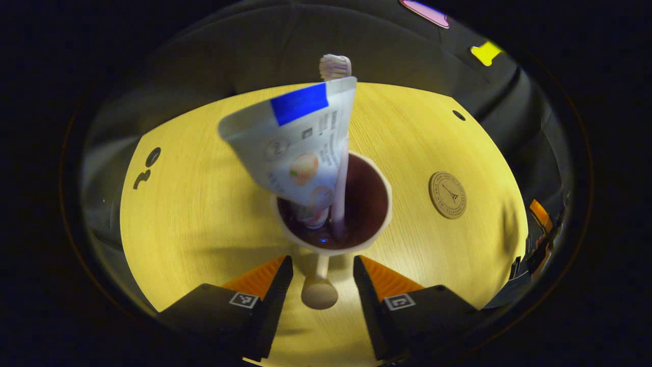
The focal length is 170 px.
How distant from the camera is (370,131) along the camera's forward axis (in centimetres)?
25.3

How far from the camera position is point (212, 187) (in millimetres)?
187

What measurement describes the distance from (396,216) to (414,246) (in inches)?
2.27

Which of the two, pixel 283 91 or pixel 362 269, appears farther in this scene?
pixel 283 91

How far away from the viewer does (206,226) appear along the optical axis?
0.543ft

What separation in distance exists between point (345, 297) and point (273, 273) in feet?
0.365

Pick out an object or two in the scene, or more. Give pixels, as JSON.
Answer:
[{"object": "cup", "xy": [333, 219]}]

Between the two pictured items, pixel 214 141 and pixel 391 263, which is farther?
pixel 214 141

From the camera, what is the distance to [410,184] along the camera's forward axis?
0.221m

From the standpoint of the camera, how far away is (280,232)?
0.586 feet

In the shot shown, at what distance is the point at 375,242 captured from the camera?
0.183m

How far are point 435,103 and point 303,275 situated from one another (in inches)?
22.44

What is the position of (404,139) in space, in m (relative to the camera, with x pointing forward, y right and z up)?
(0.256, 0.143, 0.098)

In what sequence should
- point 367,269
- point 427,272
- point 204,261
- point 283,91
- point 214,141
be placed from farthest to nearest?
point 283,91
point 214,141
point 427,272
point 204,261
point 367,269

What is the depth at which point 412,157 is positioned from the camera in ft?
0.795

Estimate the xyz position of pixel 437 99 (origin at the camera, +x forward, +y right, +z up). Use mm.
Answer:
(358, 365, 325)

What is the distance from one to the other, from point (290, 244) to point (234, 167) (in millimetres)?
140

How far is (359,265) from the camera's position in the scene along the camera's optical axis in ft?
0.414
